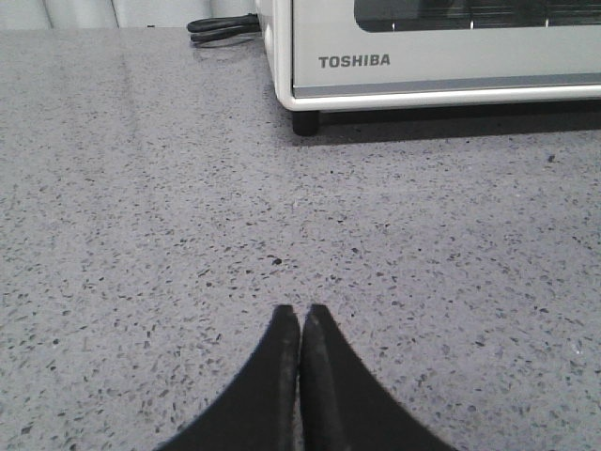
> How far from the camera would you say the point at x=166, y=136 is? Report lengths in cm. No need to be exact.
Approximately 30 cm.
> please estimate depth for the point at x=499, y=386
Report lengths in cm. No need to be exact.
Approximately 15 cm.
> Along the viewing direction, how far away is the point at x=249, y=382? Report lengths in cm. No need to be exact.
Approximately 8 cm.
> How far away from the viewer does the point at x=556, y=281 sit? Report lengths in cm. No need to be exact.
Approximately 19 cm.
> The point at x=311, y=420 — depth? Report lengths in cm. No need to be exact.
Approximately 8 cm.
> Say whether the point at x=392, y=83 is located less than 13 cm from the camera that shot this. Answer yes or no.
No.
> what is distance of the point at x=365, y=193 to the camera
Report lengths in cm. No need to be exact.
Approximately 24 cm.
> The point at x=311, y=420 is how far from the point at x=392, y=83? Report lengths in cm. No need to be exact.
Approximately 22 cm.
